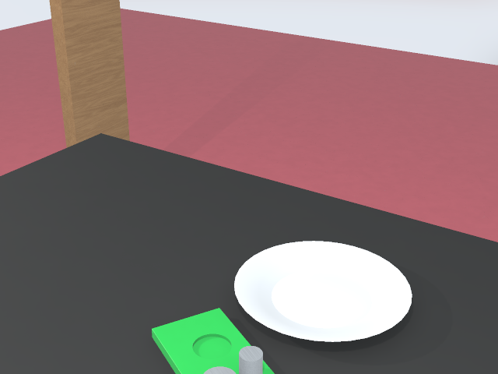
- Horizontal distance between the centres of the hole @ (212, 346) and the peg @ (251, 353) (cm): 6
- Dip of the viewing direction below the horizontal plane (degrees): 26
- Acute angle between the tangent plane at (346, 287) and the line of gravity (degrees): 90
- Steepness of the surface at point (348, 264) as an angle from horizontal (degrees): 22
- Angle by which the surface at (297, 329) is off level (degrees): 22
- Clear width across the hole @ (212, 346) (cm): 4
